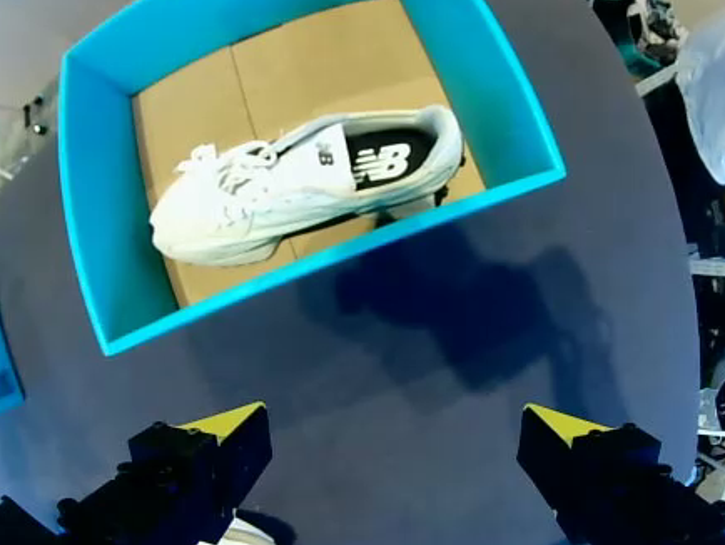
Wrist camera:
How far is the surface at [221, 286] from me, looking through this camera?
A) 23.3 inches
B) 13.8 inches
C) 8.1 inches
Answer: B
Give me the range from the camera to the surface at [463, 390].
A) 1.4 inches
B) 14.3 inches
C) 6.5 inches
D) 3.0 inches
Answer: B
Camera distance of the surface at [622, 142]?
A) 27.2 inches
B) 14.0 inches
C) 7.2 inches
Answer: B
